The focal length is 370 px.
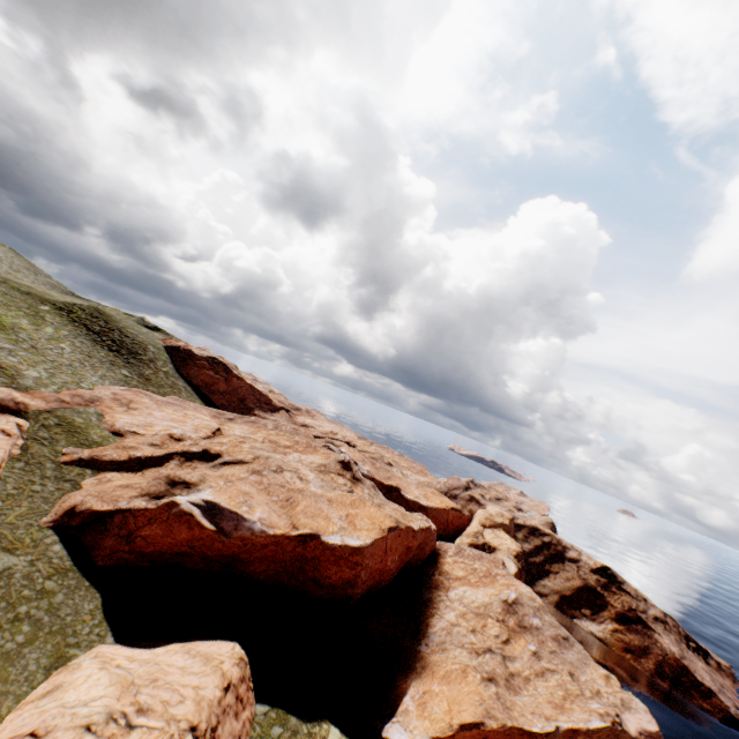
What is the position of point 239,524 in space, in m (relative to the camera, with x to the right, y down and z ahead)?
(-9.83, 11.75, 27.95)

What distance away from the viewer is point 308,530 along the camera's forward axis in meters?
30.2

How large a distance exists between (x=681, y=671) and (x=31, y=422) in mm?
82429

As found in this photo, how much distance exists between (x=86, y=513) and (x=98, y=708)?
13.5m

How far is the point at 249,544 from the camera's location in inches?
1105

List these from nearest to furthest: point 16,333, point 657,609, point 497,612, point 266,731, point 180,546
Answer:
point 266,731, point 180,546, point 497,612, point 16,333, point 657,609

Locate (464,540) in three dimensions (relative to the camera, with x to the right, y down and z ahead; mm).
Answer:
(15106, 27191, 58594)

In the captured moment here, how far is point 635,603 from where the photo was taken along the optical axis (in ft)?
190

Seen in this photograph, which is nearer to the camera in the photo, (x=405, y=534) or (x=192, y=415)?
(x=405, y=534)

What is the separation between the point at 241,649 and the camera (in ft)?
76.6

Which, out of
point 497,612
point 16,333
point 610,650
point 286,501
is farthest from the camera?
point 610,650

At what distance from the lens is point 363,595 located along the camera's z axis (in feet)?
124

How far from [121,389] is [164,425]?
9.17 meters

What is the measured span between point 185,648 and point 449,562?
3615 centimetres

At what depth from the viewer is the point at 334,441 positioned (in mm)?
67562

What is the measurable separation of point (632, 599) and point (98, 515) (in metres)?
73.4

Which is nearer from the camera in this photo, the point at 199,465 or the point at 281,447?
the point at 199,465

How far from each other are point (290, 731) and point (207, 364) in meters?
59.2

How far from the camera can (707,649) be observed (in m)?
67.0

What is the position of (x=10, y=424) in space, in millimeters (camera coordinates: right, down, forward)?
(-27639, 4228, 28484)

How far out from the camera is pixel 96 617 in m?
21.1

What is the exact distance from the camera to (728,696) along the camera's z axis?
50.3 meters

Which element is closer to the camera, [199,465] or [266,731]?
[266,731]
